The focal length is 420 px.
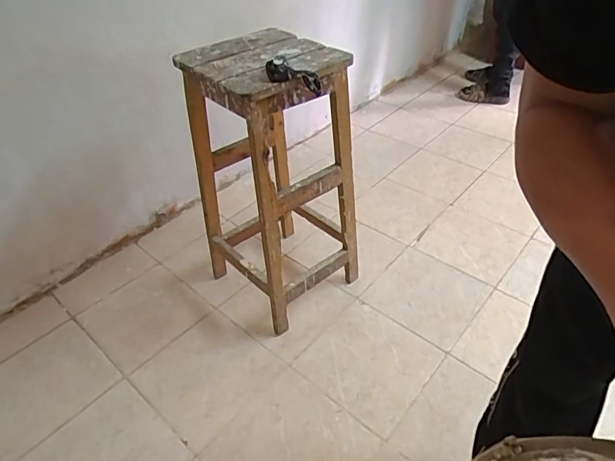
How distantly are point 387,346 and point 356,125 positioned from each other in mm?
1285

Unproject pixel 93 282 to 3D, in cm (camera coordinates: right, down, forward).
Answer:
(-65.7, 15.9, 129.7)

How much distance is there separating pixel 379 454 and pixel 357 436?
5.9cm

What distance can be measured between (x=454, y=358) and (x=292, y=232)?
651 mm

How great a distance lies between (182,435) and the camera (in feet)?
3.233

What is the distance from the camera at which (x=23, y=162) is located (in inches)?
41.57

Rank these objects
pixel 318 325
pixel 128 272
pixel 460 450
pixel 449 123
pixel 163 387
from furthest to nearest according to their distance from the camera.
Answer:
pixel 449 123 > pixel 128 272 > pixel 318 325 > pixel 163 387 > pixel 460 450

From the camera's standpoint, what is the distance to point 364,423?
0.995 m

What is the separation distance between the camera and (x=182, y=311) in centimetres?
123.9

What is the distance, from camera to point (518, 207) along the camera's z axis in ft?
5.159

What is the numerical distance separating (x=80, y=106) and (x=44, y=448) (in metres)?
0.823

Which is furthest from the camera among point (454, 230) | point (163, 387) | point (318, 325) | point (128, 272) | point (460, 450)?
point (454, 230)

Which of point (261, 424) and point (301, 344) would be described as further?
point (301, 344)

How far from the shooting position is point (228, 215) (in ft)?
5.162

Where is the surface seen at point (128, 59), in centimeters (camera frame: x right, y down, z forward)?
(-47.7, -45.5, 112.2)

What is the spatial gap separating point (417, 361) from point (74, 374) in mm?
887

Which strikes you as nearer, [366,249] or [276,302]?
[276,302]

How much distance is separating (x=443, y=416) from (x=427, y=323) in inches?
10.46

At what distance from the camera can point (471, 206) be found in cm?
162.8

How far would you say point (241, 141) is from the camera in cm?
112.5

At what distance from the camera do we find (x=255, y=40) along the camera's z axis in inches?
38.98

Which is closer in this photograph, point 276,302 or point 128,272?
point 276,302

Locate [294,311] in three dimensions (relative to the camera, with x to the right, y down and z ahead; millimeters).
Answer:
(-39, 236, 1225)
